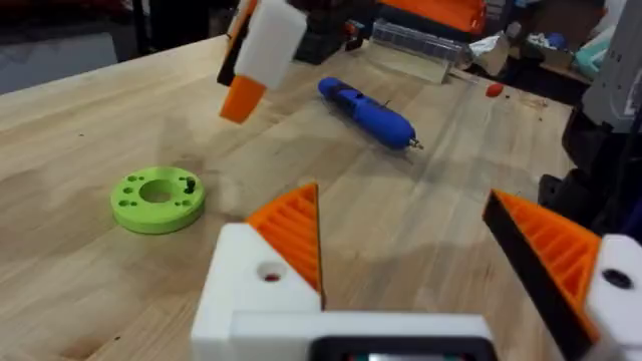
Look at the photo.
Which sits further from the lens, the spot at pixel (29,191) or the screwdriver at (366,110)?

screwdriver at (366,110)

From where this photo was taken, how far away is the spot at pixel (162,271)? Measure in centimetres. Digits only.

32.3

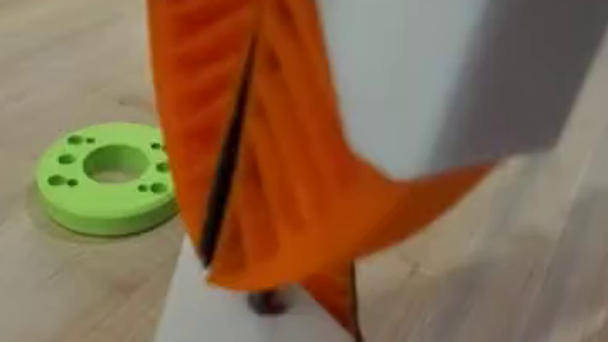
Which sits further from the lens, the spot at pixel (128,213) or the spot at pixel (482,123)?

spot at pixel (128,213)

From where this photo was taken, how far away is the spot at pixel (48,219)? Measure in centimetres. Digits only.

37.1

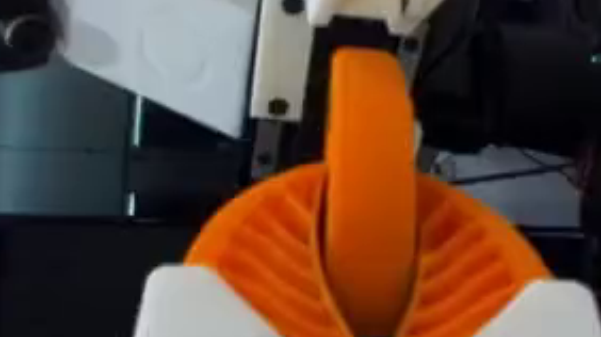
Which sits further from the lens, the spot at pixel (457,101) or the spot at pixel (331,33)?

spot at pixel (457,101)

From where this photo was taken, how far away is the spot at pixel (301,148)? Measure in centimetres. Digits only.

29.3

